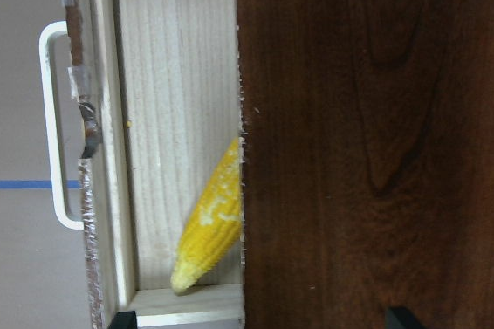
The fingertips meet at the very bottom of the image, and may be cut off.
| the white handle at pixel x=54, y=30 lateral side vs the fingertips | left |
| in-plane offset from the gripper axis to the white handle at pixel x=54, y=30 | left by 15 centimetres, up by 15 centimetres |
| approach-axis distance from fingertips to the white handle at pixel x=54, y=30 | 17 centimetres |
